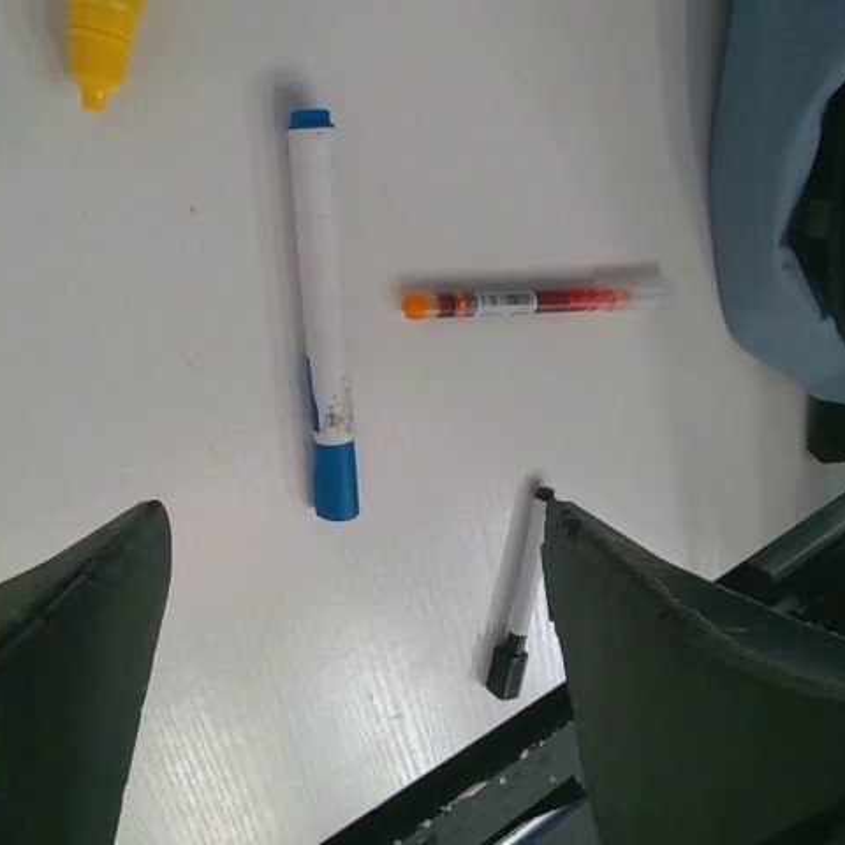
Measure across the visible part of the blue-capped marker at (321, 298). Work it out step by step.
Physical size: about 14.4 cm
Endpoints: (308, 109), (337, 520)
Apparent size = sqrt((337 - 308)^2 + (520 - 109)^2) = 412 px
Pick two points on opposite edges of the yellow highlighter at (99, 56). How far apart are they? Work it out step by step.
Physical size: about 1.6 cm
Endpoints: (69, 56), (129, 56)
Apparent size = 129 - 69 = 60 px
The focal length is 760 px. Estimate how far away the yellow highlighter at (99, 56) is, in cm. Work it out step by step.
Distance = focal length * physical size / apparent size = 760 * 1.6 / 60 = 20.3 cm
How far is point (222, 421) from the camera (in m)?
0.264
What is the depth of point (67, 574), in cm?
10.3
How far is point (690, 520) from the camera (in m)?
0.414
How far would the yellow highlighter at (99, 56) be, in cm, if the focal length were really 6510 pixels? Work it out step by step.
Distance = focal length * physical size / apparent size = 6510 * 1.6 / 60 = 173.6 cm
